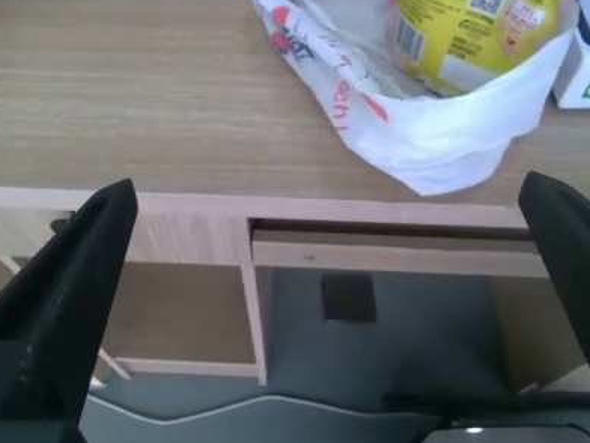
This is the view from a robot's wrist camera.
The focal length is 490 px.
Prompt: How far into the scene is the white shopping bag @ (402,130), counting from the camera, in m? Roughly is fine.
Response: 0.33 m.

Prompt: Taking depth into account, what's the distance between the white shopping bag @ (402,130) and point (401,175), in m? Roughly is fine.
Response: 0.05 m.

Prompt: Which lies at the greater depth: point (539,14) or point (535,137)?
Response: Point (535,137).

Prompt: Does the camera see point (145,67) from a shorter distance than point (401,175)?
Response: No.

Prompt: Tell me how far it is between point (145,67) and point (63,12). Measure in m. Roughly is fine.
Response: 0.12 m.

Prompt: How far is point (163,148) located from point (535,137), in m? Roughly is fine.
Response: 0.31 m.

